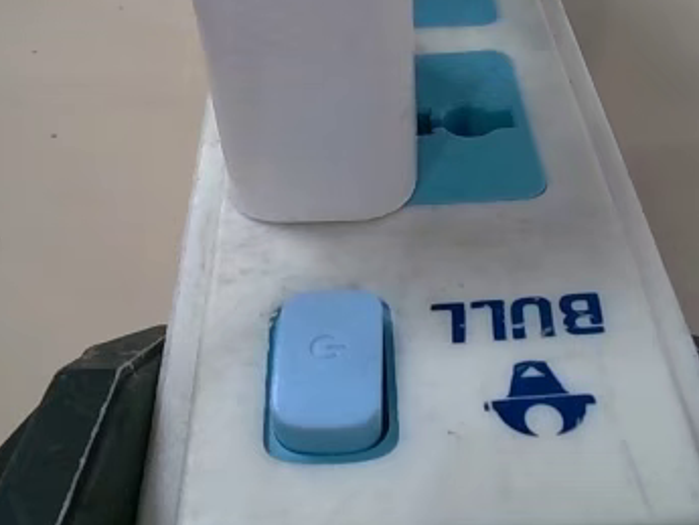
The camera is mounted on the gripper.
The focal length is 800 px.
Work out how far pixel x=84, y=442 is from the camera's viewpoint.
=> 2.7 inches.
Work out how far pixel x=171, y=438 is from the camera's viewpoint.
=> 2.9 inches.
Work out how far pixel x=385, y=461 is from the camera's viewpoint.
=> 2.8 inches.
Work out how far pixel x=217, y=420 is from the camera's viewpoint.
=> 2.9 inches.
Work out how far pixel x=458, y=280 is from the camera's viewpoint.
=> 3.3 inches.
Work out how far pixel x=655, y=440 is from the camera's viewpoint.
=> 2.8 inches.
